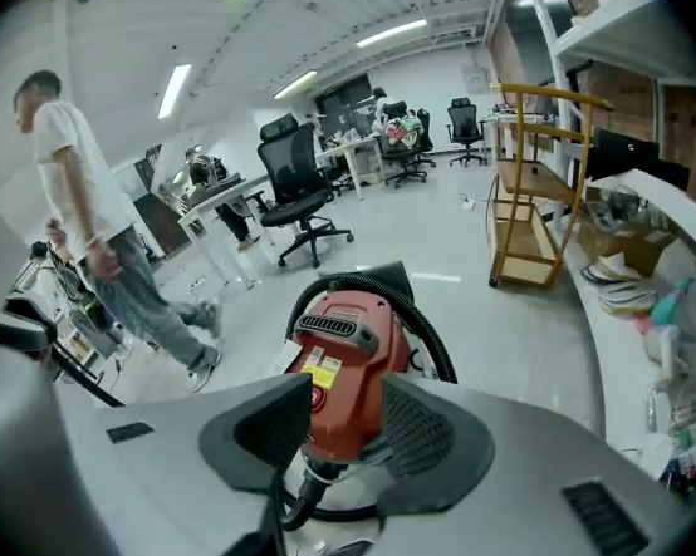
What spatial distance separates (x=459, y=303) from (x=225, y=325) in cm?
148.6

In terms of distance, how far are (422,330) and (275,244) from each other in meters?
2.193

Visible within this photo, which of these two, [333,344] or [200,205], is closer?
[333,344]

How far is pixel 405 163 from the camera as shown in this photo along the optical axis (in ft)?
8.556

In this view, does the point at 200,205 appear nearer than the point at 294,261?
Yes

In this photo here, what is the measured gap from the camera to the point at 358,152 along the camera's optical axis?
10.197 feet

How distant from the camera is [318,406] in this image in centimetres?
23.6

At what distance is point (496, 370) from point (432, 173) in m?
3.207

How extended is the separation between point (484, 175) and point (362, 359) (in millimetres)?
3146

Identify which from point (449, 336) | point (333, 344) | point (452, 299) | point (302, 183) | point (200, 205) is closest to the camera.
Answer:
point (333, 344)

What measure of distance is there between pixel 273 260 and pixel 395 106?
2822mm

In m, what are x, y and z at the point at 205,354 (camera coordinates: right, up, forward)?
(-0.840, -0.453, 0.916)

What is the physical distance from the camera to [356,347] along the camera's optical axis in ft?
0.940

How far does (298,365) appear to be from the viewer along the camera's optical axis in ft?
0.972

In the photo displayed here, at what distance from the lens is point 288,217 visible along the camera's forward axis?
4.184ft

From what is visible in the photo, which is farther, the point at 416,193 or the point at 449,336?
the point at 416,193

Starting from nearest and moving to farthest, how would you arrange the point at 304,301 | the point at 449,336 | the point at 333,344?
the point at 333,344
the point at 304,301
the point at 449,336

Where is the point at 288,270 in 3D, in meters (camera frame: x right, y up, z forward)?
(-0.508, 0.065, 1.575)

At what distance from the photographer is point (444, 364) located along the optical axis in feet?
1.156

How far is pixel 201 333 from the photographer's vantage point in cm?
123.5

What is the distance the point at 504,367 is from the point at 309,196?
160.7cm

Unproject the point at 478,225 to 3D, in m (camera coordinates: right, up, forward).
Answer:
(0.982, 0.399, 1.260)

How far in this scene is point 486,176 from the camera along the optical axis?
2116 millimetres
